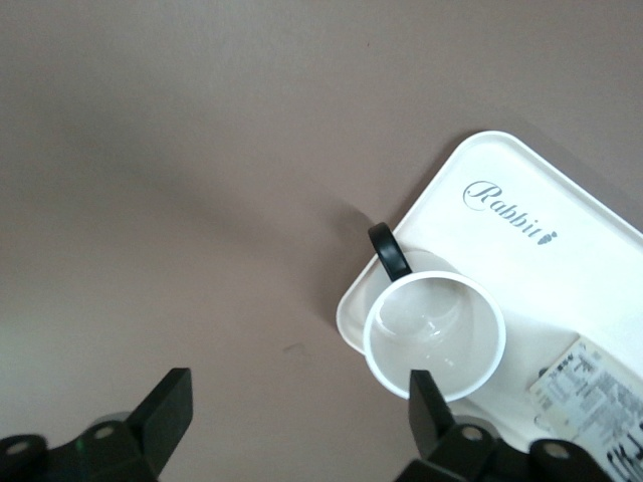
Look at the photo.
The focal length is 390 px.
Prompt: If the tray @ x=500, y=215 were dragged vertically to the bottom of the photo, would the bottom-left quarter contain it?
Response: no

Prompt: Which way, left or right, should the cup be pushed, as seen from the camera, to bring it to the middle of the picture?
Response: left

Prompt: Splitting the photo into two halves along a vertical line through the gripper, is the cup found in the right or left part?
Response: right

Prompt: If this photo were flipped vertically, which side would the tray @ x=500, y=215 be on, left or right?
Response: right

